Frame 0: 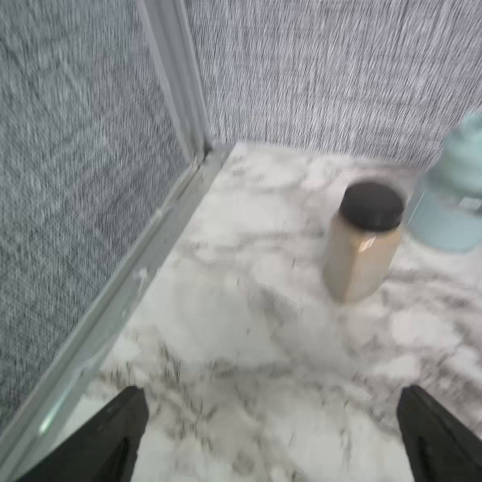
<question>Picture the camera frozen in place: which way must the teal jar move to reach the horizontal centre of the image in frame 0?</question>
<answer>Left.</answer>
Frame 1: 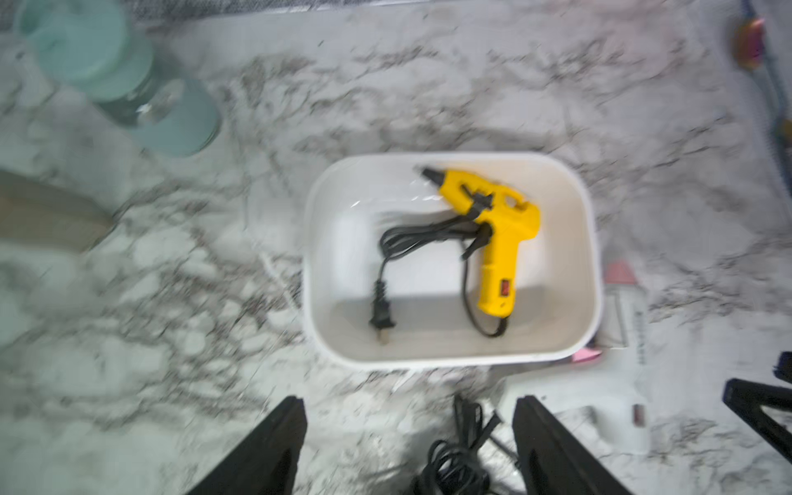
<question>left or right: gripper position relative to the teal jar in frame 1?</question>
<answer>Right.</answer>
